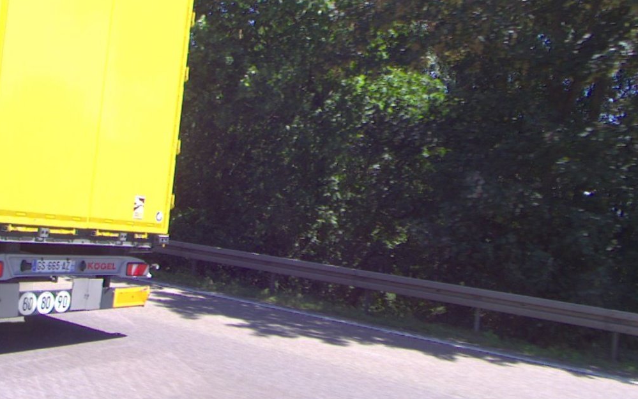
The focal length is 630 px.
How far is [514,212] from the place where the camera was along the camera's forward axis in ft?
36.3

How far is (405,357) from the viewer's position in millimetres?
7998

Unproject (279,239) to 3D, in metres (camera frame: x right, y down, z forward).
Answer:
(-0.93, 0.86, 14.29)

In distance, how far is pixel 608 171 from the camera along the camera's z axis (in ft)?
36.5

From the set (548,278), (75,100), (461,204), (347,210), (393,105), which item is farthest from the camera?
(347,210)

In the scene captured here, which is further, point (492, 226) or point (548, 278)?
point (492, 226)

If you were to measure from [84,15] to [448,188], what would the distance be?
9.05m

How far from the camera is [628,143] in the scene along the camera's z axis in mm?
12145

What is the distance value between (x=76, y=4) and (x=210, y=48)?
1737 millimetres

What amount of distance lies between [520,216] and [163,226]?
26.4ft

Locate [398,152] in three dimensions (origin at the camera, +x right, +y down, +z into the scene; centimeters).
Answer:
(149, -85, 1251)

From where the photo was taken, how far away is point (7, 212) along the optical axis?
4.45m

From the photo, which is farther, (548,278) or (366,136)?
(366,136)

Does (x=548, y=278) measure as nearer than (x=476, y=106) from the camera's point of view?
Yes

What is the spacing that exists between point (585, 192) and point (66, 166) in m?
10.9

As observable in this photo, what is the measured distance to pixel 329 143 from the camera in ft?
43.2

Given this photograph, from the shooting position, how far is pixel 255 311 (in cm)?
997

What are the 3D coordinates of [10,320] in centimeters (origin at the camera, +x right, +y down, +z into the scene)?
(-348, 131, 670)

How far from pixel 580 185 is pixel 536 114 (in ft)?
8.92

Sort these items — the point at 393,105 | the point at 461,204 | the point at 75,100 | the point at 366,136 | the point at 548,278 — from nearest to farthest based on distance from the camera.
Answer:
the point at 75,100 → the point at 548,278 → the point at 461,204 → the point at 366,136 → the point at 393,105

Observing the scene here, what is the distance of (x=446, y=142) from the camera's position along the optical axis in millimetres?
12157

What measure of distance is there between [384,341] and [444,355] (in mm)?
824

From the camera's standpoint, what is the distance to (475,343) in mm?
10028
